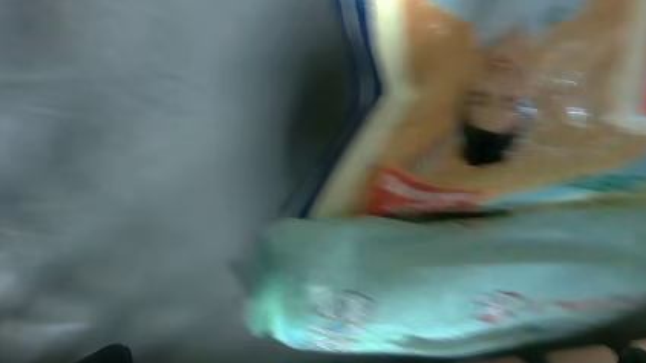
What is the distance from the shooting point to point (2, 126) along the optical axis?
138mm

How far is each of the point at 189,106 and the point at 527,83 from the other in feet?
0.290

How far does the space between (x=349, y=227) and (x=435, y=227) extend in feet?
0.065

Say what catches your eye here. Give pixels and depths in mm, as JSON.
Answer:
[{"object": "pale green packet", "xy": [519, 284], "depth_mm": 113}, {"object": "orange packet", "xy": [567, 92], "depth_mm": 98}]

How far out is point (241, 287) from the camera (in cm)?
16.7

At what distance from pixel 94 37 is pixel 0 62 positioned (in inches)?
0.93

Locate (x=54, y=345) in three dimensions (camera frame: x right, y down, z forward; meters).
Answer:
(-0.088, 0.054, 0.169)

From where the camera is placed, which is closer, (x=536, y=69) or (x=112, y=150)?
(x=536, y=69)

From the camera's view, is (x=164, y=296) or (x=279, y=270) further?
(x=164, y=296)

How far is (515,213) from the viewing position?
0.114m

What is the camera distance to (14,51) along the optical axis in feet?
0.427

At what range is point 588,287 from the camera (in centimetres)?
11.6

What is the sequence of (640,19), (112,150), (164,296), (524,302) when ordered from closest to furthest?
(640,19), (524,302), (112,150), (164,296)

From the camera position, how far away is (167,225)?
0.155 metres

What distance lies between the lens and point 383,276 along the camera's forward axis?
0.111 m

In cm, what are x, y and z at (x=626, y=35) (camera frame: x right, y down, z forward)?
(6.2, -3.0, 9.6)

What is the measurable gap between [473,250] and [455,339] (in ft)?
0.088

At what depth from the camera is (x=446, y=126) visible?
104mm
